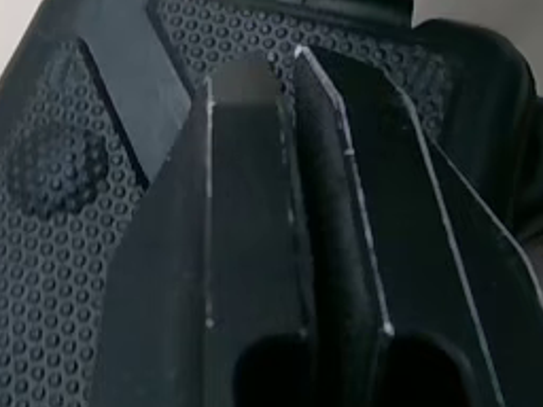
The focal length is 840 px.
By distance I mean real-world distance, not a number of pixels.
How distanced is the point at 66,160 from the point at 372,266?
5.2 centimetres

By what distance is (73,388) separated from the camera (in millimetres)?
89

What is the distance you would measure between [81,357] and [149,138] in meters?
0.027

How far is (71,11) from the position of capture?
113 millimetres

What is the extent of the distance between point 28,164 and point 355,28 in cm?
4.5

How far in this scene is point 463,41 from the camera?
4.11 inches

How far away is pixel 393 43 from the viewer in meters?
0.107

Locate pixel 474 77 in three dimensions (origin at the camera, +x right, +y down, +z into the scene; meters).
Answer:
(0.025, -0.016, 0.102)

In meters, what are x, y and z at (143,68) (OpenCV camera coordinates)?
(-0.017, -0.018, 0.106)

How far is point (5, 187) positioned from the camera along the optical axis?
10.1 cm

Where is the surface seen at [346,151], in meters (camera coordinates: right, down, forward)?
(0.006, -0.005, 0.071)

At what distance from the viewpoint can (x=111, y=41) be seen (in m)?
0.109

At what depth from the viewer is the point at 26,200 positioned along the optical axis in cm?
9.9

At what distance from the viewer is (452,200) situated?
0.223ft

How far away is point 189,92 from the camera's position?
0.339ft
